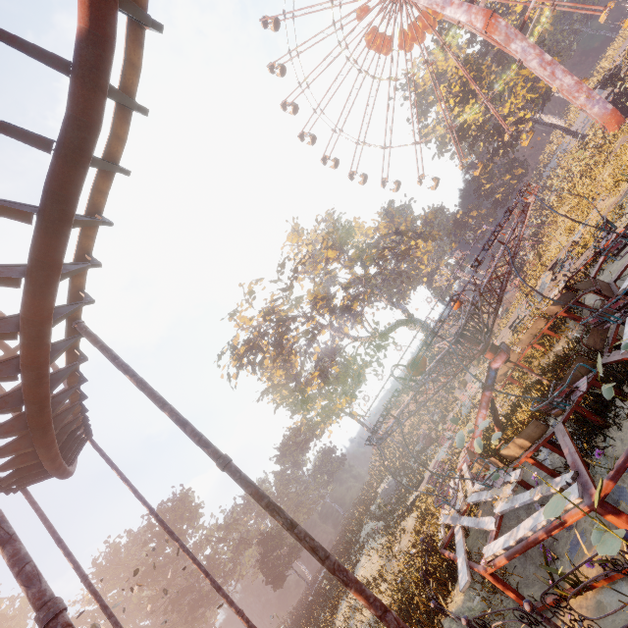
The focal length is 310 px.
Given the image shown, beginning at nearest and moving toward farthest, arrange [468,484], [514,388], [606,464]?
[606,464], [468,484], [514,388]

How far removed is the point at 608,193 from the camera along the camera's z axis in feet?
60.2

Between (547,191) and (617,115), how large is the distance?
2412cm

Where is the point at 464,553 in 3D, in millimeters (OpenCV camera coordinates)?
(3682, 5865, 7676)

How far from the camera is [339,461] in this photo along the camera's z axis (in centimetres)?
6203

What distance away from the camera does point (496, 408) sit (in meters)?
11.2

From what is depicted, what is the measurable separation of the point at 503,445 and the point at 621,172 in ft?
62.6

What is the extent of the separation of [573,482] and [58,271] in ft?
28.8

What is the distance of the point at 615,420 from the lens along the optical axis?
675 cm

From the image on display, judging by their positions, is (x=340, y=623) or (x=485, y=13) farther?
(x=485, y=13)

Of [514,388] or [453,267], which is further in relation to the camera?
[453,267]

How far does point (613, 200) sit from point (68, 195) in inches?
934

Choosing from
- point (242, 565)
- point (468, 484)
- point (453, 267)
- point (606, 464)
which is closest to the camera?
point (606, 464)

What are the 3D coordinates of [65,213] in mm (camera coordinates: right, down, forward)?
(-3116, -1260, 3934)

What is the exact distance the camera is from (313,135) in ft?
164

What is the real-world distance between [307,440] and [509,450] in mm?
56230

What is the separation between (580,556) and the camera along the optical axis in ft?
20.5

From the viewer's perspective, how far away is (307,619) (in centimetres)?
2544

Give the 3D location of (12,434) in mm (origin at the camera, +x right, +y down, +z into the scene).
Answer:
(-5623, 2240, 5852)

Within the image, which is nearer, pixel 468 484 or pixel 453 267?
pixel 468 484

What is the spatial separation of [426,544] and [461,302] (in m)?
9.72

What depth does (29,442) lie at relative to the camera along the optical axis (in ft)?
21.6

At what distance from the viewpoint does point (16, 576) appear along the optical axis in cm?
299
